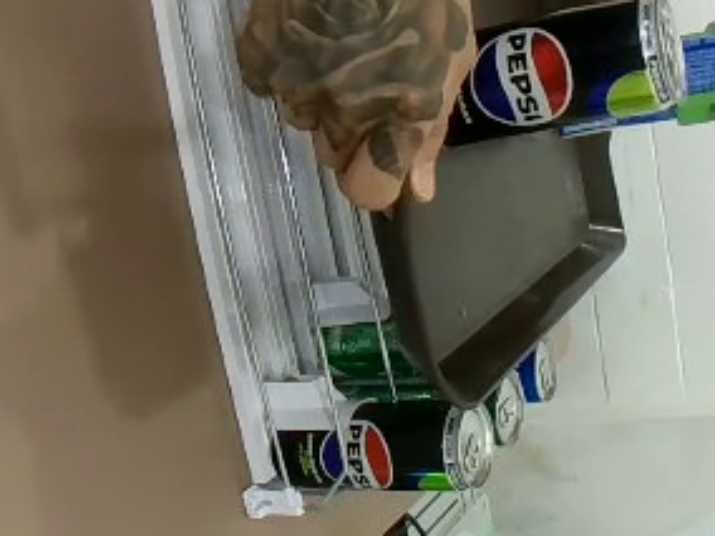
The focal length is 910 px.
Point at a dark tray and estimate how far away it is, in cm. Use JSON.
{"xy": [487, 265], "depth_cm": 58.5}
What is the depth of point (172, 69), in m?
0.513
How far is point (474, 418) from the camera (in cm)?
55.2
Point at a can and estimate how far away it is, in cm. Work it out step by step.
Location: (391, 446)
Endpoints: (278, 445), (492, 445)
Size in the image = 492 − 278 = 214 px
Physical size ≈ 13.6 cm
Depth = focal length × physical size / size in the image = 910 × 13.6 / 214 = 57.8 cm
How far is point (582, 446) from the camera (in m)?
2.181
